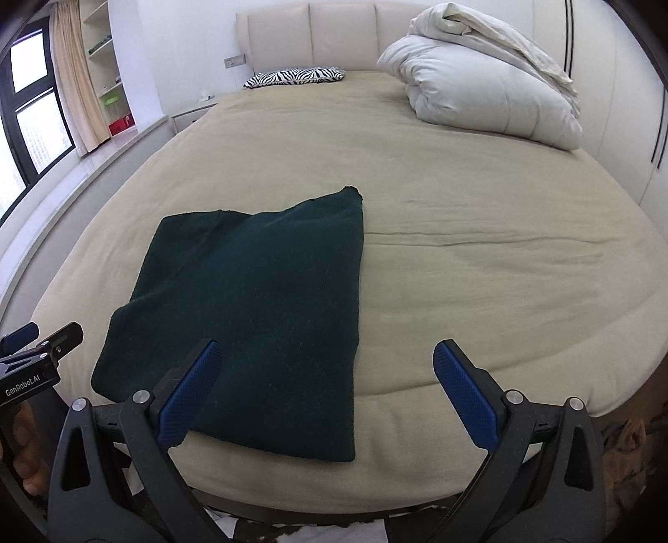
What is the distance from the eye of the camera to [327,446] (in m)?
0.155

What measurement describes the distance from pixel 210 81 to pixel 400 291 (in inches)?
83.95

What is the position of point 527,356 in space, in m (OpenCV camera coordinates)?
(0.194, 0.083, 0.186)

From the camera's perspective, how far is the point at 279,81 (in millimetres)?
1085

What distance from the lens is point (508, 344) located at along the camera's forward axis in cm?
19.7

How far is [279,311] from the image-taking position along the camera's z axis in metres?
0.222

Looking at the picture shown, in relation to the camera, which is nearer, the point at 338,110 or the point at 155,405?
the point at 155,405

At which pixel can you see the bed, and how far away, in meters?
(480, 259), 0.269 meters

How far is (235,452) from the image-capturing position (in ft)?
0.516

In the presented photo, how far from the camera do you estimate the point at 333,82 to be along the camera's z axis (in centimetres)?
101.1

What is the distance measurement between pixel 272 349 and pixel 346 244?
132 millimetres

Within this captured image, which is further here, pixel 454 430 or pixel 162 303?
pixel 162 303

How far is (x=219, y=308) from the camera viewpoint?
0.226 metres

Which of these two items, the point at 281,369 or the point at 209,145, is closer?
the point at 281,369

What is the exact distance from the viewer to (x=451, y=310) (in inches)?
9.08

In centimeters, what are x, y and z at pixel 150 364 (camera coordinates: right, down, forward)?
(-16.4, 8.7, 18.8)

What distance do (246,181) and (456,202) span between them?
344 mm

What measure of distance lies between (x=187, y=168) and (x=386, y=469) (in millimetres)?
618
